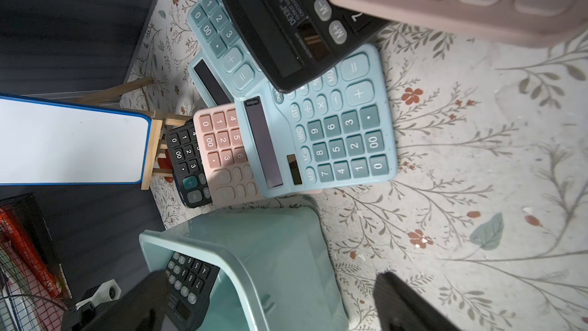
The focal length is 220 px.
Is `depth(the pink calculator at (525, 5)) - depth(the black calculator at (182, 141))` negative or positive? negative
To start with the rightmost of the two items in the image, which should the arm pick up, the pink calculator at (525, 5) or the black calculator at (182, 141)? the pink calculator
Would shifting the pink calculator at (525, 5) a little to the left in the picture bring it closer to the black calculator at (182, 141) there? yes
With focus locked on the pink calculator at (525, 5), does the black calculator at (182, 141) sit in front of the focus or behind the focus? behind the focus
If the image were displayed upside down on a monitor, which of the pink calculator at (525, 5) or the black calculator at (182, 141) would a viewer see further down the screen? the pink calculator
